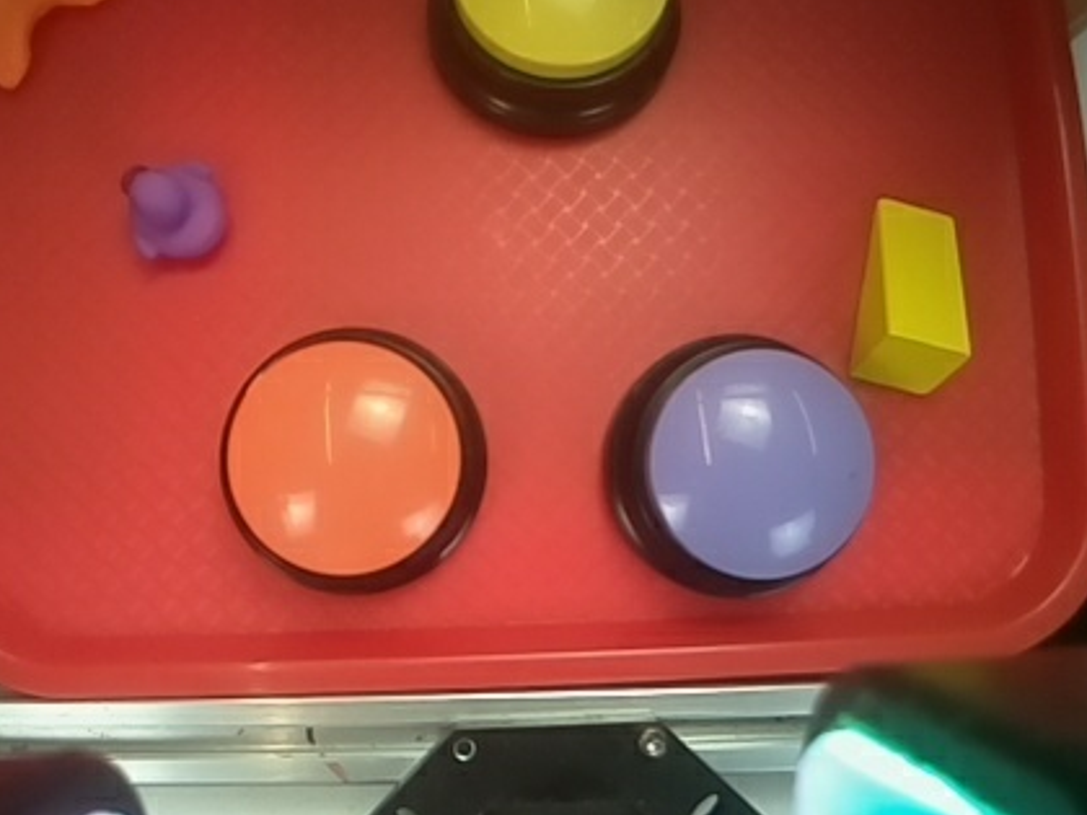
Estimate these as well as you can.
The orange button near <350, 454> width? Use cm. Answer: about 7.8 centimetres
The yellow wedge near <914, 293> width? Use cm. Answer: about 3.3 centimetres
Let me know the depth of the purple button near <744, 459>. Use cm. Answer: about 25.7 centimetres
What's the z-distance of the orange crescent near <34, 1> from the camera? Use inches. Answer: about 11.1 inches
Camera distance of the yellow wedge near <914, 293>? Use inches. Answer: about 10.8 inches
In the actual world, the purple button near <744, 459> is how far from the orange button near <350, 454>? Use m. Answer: about 0.118 metres
